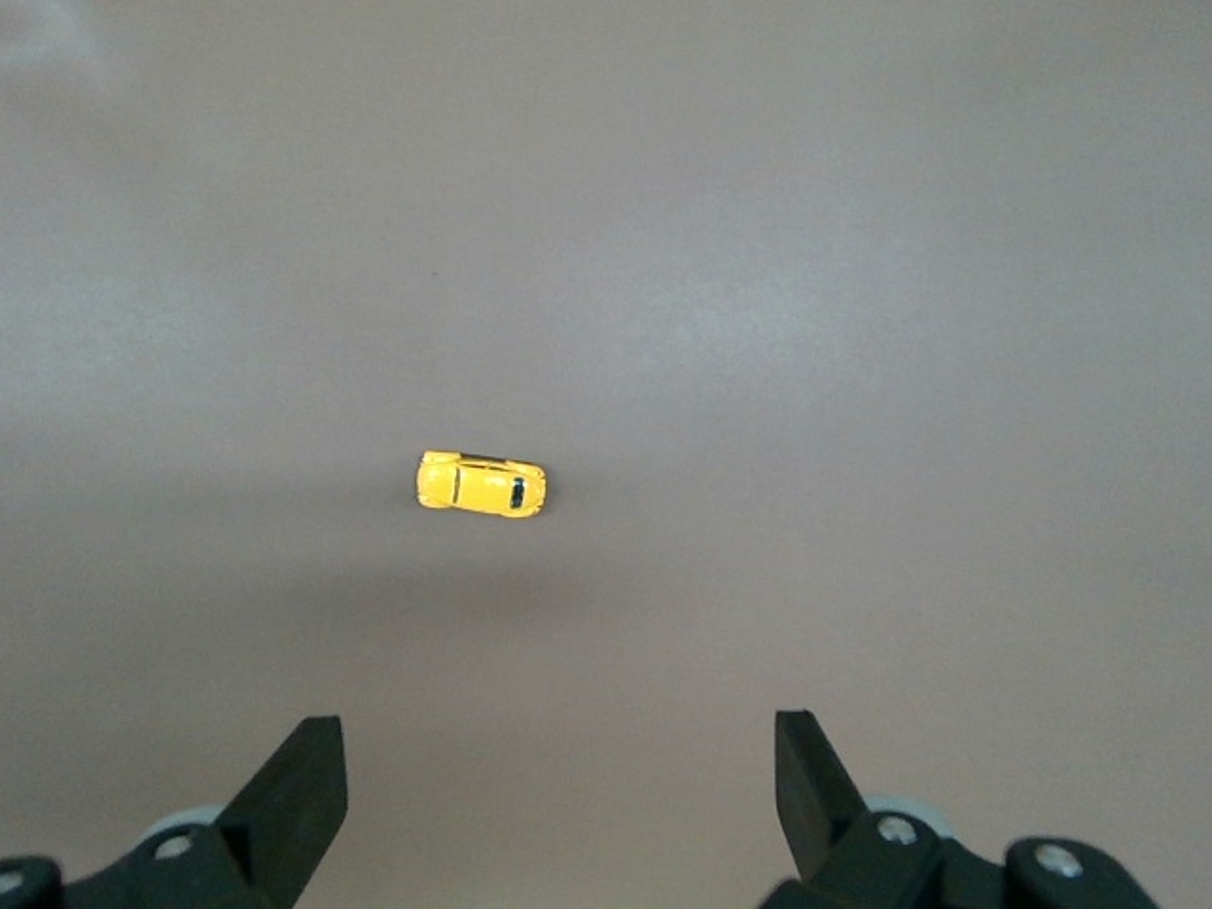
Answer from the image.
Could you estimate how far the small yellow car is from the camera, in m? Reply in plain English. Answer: 0.579m from the camera.
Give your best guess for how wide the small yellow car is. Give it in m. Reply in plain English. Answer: Approximately 0.044m.
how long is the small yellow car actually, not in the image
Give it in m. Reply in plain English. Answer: It's 0.103m long.
